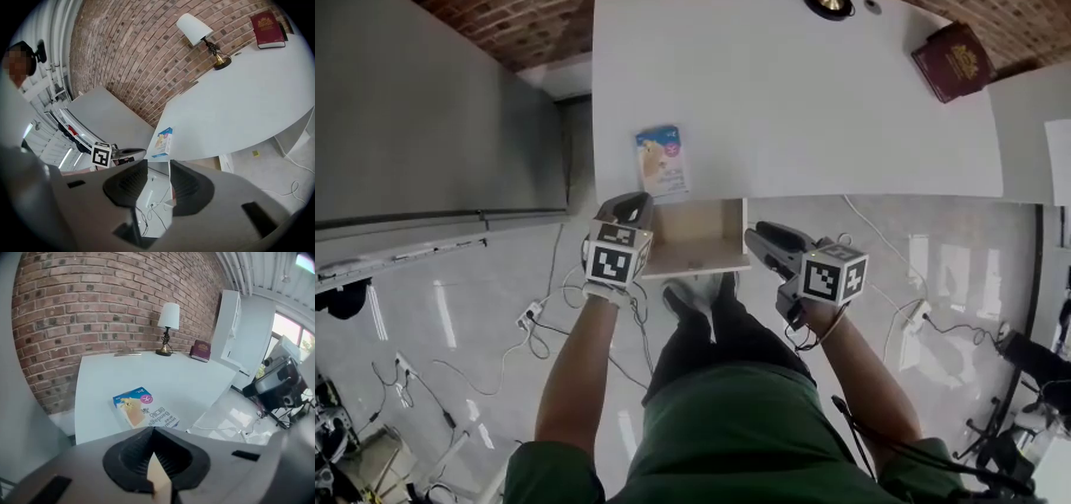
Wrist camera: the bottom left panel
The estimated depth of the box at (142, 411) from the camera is 179 mm.
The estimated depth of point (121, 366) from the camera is 396 mm.
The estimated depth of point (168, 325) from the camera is 548 mm.
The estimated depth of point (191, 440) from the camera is 67 mm.
